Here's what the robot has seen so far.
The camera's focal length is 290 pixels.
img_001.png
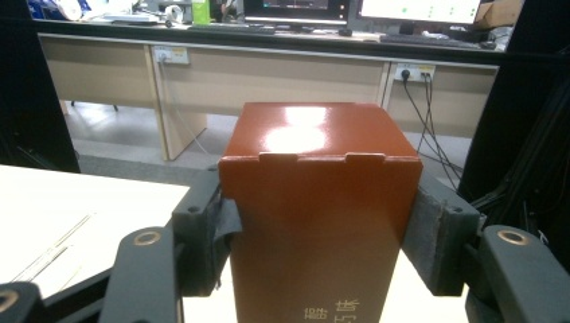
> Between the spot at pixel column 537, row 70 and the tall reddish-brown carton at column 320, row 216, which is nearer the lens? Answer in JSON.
{"estimate": "tall reddish-brown carton at column 320, row 216"}
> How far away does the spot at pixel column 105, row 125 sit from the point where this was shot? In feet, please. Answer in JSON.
{"estimate_ft": 6.8}
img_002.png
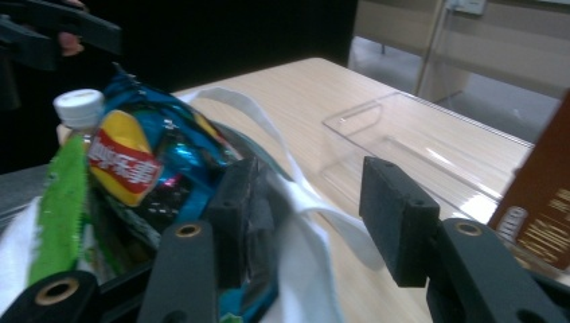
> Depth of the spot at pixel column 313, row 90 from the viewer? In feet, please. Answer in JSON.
{"estimate_ft": 1.9}
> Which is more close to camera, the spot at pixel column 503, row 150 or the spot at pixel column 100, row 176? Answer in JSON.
{"estimate": "spot at pixel column 100, row 176"}
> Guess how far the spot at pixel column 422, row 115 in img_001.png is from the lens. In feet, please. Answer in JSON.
{"estimate_ft": 4.7}
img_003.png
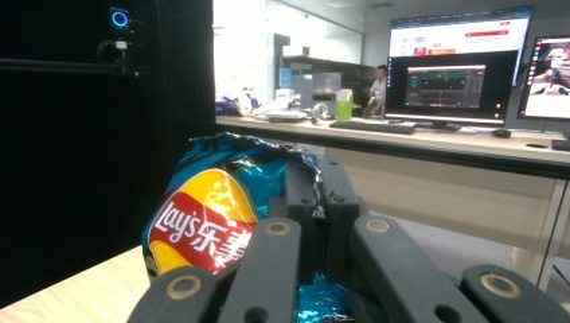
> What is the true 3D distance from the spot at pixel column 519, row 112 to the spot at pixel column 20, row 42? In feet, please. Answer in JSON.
{"estimate_ft": 6.6}
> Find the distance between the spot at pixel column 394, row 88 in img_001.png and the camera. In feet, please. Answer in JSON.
{"estimate_ft": 4.6}
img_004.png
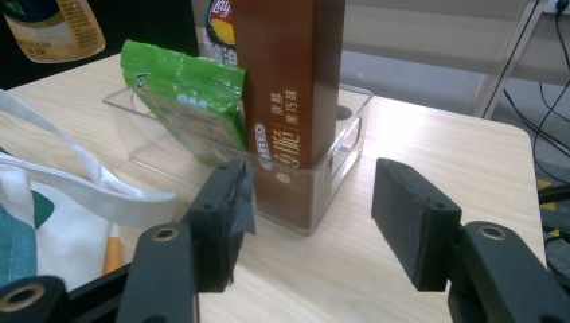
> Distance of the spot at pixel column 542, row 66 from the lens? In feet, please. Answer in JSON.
{"estimate_ft": 3.9}
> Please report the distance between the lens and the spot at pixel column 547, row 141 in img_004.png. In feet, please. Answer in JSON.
{"estimate_ft": 4.8}
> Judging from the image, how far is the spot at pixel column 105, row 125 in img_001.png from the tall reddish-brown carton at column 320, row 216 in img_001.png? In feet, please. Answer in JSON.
{"estimate_ft": 7.8}
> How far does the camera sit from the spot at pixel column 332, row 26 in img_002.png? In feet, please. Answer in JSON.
{"estimate_ft": 4.7}
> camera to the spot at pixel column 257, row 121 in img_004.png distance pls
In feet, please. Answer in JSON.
{"estimate_ft": 0.7}
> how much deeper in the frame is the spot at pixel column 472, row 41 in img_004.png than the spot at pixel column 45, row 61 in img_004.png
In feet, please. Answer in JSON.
{"estimate_ft": 3.5}
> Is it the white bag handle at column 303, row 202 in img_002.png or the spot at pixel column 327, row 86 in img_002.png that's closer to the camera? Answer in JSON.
{"estimate": "white bag handle at column 303, row 202 in img_002.png"}
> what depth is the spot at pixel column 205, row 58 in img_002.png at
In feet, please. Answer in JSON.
{"estimate_ft": 4.4}
